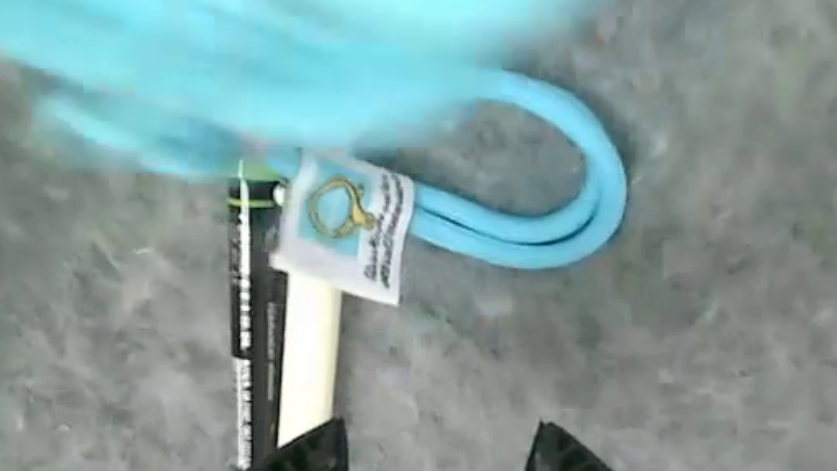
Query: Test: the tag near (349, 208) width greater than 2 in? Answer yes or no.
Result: no
